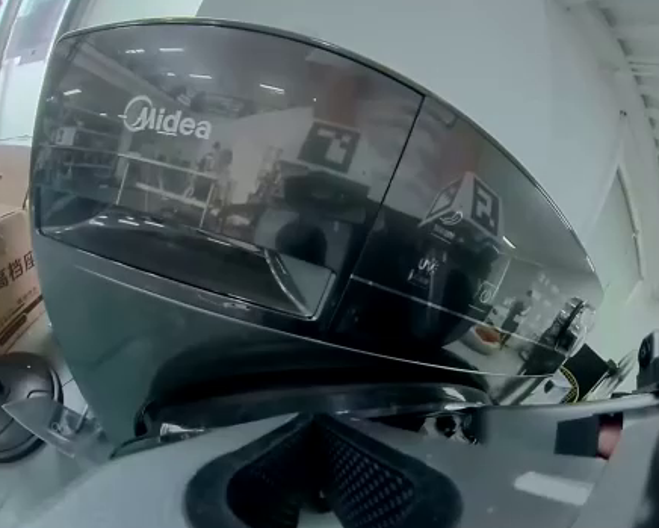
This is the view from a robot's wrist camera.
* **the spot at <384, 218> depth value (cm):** 10.9
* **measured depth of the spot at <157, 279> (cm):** 10.6
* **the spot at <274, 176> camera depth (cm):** 9.6
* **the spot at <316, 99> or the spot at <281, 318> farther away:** spot at <281, 318>
